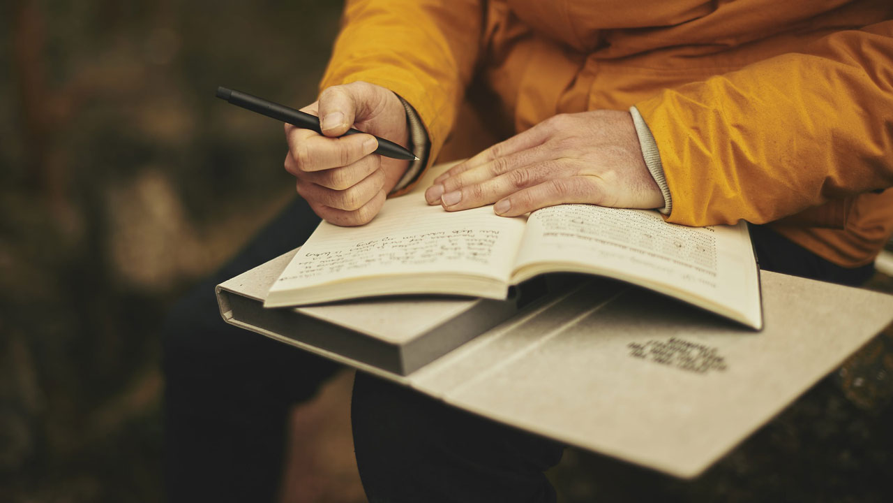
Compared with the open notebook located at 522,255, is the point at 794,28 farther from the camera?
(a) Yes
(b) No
a
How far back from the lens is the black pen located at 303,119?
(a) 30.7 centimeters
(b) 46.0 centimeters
b
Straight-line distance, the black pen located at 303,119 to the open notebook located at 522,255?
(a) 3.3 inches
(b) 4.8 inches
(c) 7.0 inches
c
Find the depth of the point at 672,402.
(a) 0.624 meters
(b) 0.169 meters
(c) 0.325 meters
c
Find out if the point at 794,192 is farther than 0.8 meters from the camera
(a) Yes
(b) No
b
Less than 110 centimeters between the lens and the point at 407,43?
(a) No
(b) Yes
b
